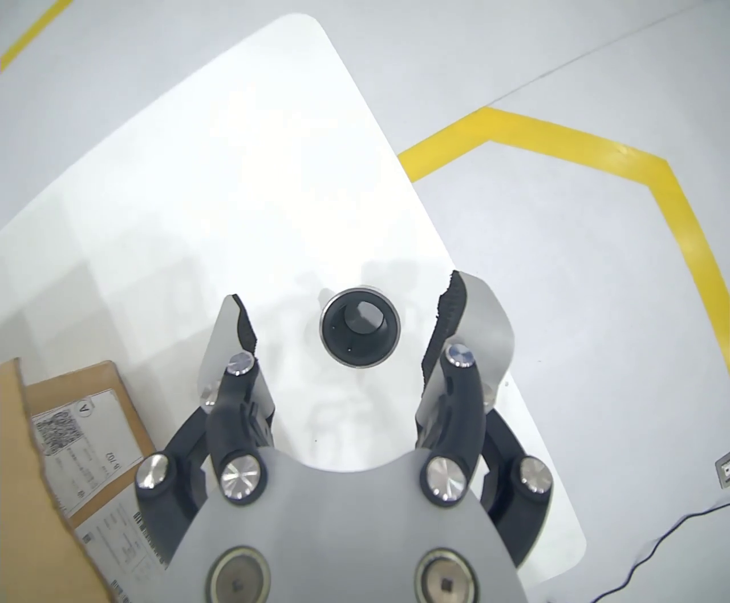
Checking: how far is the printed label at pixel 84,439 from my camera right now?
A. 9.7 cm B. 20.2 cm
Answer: B
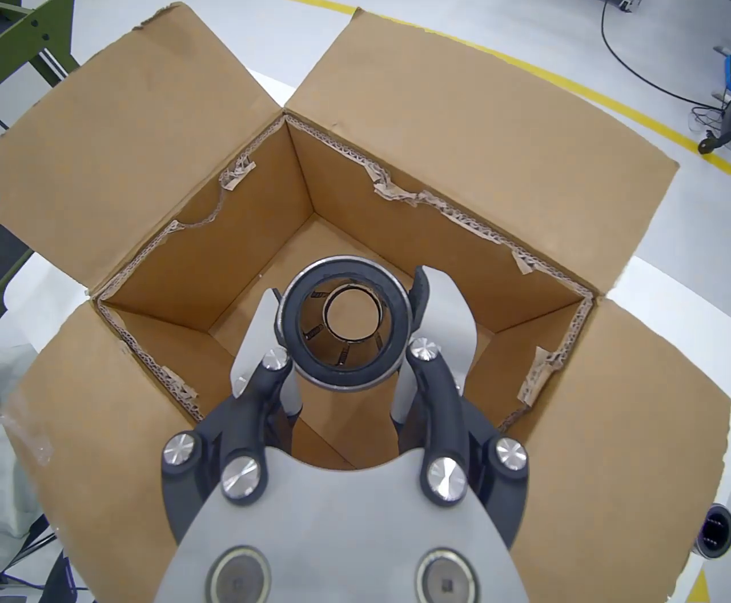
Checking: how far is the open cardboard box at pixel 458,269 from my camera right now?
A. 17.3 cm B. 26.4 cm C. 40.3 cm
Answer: B
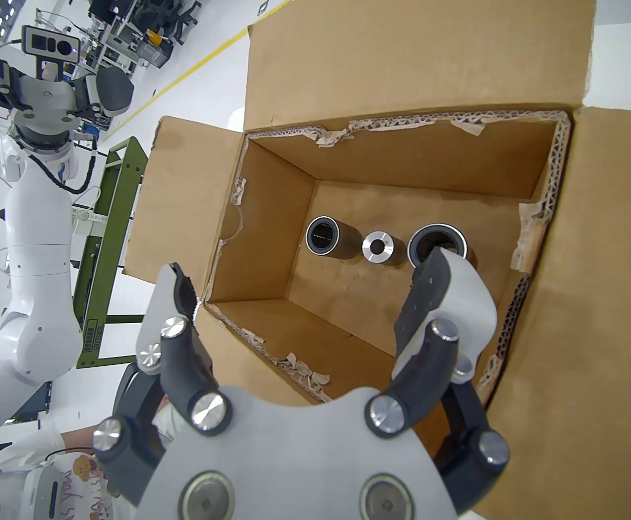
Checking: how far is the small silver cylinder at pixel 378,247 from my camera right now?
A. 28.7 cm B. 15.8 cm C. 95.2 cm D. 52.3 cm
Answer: A
